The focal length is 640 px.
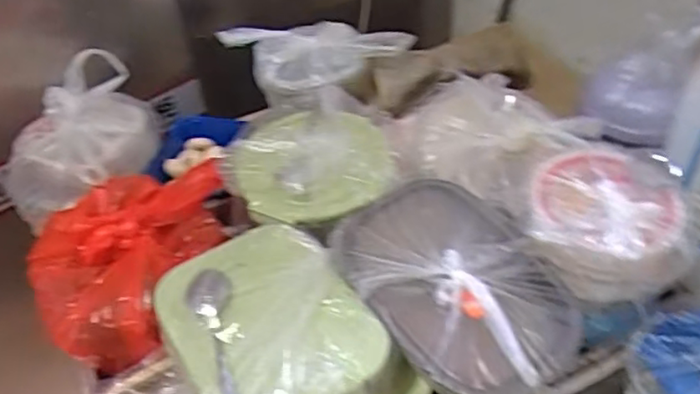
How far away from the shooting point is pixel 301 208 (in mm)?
626

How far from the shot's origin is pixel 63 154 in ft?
2.338

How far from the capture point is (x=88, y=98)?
744 millimetres

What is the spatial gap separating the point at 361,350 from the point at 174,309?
6.59 inches

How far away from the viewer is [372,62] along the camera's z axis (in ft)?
2.683

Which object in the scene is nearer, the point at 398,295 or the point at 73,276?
the point at 398,295

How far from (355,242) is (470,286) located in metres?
0.108

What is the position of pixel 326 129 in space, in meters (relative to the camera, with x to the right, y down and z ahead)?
(-0.026, -0.073, 0.688)

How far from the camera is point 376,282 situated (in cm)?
54.4

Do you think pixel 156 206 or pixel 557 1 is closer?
pixel 156 206

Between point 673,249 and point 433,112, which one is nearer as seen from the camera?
point 673,249

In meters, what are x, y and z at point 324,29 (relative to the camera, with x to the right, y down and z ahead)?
(-0.034, -0.223, 0.850)

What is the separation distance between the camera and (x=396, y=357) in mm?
536

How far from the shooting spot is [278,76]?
0.809m

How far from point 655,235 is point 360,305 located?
0.256 m

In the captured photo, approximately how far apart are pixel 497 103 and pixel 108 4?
602mm

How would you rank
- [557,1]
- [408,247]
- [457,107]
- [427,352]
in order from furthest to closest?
[557,1] → [457,107] → [408,247] → [427,352]

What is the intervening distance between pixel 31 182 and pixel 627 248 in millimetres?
641

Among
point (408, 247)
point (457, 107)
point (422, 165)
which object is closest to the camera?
point (408, 247)

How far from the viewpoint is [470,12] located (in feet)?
3.721

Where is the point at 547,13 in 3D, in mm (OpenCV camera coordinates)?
(319, -296, 1022)

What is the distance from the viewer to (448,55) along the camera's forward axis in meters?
0.897

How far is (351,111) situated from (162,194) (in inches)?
8.73
